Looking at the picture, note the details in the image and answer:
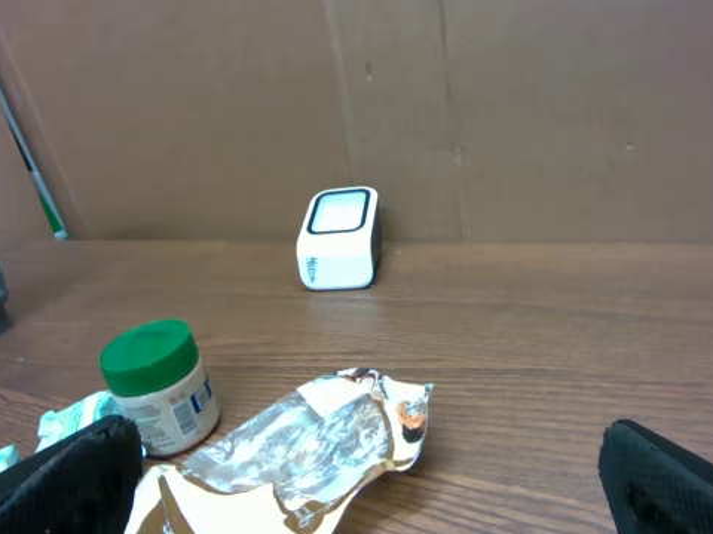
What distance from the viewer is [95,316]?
2.020 feet

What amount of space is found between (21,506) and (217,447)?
0.861 ft

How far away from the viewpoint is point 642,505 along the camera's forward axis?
0.261ft

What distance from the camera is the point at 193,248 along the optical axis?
793 millimetres

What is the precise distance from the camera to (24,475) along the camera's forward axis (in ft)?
0.228

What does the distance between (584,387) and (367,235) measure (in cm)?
27.9

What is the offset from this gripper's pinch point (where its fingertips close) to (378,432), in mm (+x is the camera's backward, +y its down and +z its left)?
(-208, 70, -11)

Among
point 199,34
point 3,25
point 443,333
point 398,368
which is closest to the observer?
point 398,368

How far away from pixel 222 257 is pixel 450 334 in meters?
0.416

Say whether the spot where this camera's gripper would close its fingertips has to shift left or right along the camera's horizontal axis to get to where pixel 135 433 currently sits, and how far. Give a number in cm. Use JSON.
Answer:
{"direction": "left", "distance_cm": 4.6}

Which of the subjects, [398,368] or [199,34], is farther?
[199,34]

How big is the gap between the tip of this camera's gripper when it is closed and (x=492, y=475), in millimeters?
243

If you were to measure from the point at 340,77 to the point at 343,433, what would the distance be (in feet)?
1.516

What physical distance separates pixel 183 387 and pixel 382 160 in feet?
1.322

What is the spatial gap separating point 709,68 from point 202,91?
2.066ft

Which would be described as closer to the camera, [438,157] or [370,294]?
[370,294]

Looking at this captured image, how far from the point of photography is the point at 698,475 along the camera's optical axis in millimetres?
67

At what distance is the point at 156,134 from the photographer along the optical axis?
790 millimetres

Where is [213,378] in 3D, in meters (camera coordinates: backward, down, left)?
(-0.449, 0.104, 0.132)

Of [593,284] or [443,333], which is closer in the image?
[443,333]

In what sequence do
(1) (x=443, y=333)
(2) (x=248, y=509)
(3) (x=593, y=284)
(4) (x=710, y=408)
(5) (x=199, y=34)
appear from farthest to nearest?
(5) (x=199, y=34) → (3) (x=593, y=284) → (1) (x=443, y=333) → (4) (x=710, y=408) → (2) (x=248, y=509)

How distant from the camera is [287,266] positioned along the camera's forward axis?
26.06 inches

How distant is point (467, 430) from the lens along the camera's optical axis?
33.8 centimetres

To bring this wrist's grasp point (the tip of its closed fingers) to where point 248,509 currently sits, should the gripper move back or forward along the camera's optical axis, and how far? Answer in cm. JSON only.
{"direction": "forward", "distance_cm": 17.8}

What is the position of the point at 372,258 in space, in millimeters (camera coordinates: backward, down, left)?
(-552, -9, -18)

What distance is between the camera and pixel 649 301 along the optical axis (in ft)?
1.441

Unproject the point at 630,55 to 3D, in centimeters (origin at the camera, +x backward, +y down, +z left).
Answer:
(-47.4, -21.5, -27.8)
